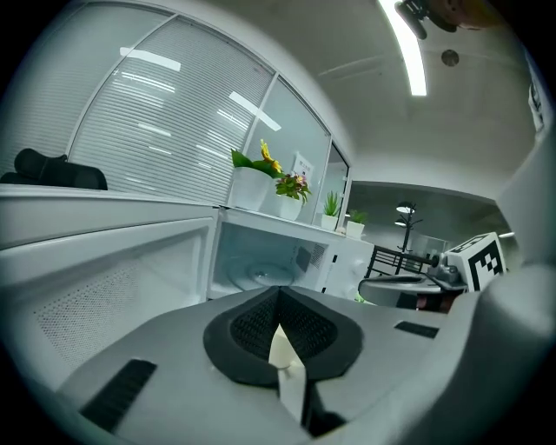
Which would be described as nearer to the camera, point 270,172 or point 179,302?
point 179,302

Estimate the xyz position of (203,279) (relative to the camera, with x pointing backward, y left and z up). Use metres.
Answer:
(-0.239, 0.156, -0.118)

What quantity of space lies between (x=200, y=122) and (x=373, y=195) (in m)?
4.466

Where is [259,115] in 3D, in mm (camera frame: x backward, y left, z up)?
(-881, 156, 872)

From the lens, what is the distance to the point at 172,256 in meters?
0.141

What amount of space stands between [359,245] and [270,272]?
31.7 centimetres

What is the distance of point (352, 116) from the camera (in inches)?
78.74

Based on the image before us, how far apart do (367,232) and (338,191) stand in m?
2.349

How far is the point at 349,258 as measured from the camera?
12.90 inches

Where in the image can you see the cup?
(283, 350)

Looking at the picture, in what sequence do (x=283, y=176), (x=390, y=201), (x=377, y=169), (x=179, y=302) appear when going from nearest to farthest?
(x=179, y=302) → (x=283, y=176) → (x=377, y=169) → (x=390, y=201)

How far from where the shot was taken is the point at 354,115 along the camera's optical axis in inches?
78.94

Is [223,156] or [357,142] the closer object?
[223,156]

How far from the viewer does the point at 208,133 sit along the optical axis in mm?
687

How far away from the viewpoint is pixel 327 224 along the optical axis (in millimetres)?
408

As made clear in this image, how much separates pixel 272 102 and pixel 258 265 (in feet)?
4.290

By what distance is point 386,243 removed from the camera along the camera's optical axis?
3.157 metres

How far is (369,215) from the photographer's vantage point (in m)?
3.587
